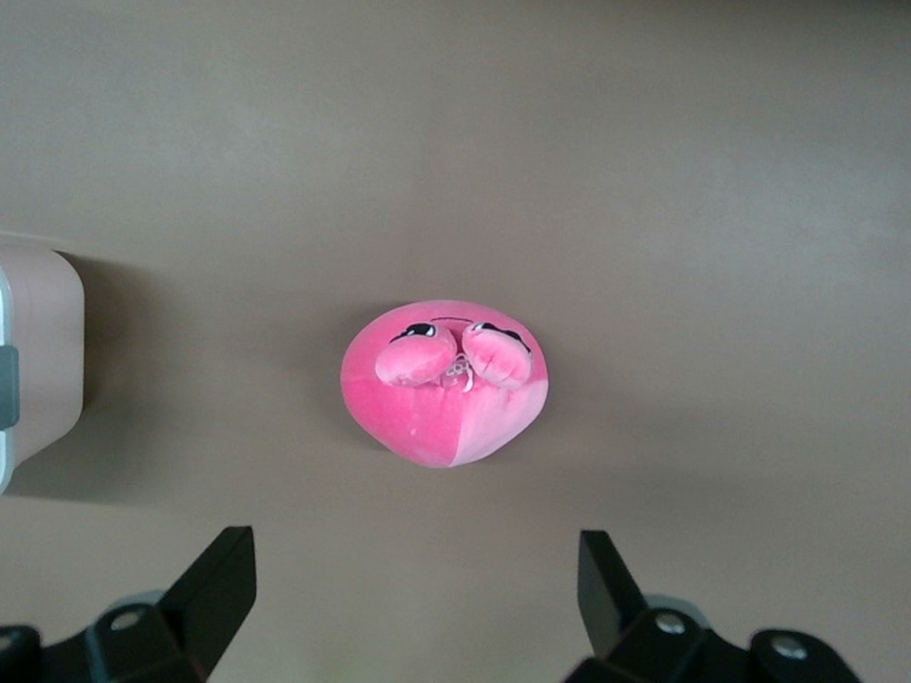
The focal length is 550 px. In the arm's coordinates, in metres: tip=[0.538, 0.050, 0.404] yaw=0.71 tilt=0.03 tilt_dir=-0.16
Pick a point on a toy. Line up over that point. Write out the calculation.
Toy: pixel (444, 386)
Spot straight below the gripper: (433, 377)
Gap right in the picture ~ 0.008 m
Gap up in the picture ~ -0.007 m
Picture right, in the arm's axes = (cos(yaw), sin(yaw)) = (cos(0.71), sin(0.71)) = (0.758, 0.652)
Picture up, in the arm's axes = (-sin(yaw), cos(yaw)) = (-0.652, 0.758)
Move = gap right * picture right + gap up * picture up = 0.008 * (0.758, 0.652) + (-0.007) * (-0.652, 0.758) = (0.011, 0.000) m
New position = tip + move = (0.538, 0.050) + (0.011, 0.000) = (0.549, 0.050) m
Length of the move = sqrt(0.011**2 + 0.000**2) = 0.011 m
Lined up before moving (within 0.02 m)? 0.011 < 0.02, so yes
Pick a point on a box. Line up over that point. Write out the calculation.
Box: pixel (36, 357)
Spot straight below the gripper: (433, 377)
Gap right in the picture ~ -0.328 m
Gap up in the picture ~ 0.011 m
Picture right, in the arm's axes = (cos(yaw), sin(yaw)) = (cos(0.71), sin(0.71)) = (0.758, 0.652)
Picture up, in the arm's axes = (-sin(yaw), cos(yaw)) = (-0.652, 0.758)
Move = gap right * picture right + gap up * picture up = -0.328 * (0.758, 0.652) + 0.011 * (-0.652, 0.758) = (-0.256, -0.206) m
New position = tip + move = (0.538, 0.050) + (-0.256, -0.206) = (0.282, -0.156) m
Length of the move = sqrt((-0.256)**2 + (-0.206)**2) = 0.329 m
Lined up before moving (within 0.02 m)? 0.329 >= 0.02, so no
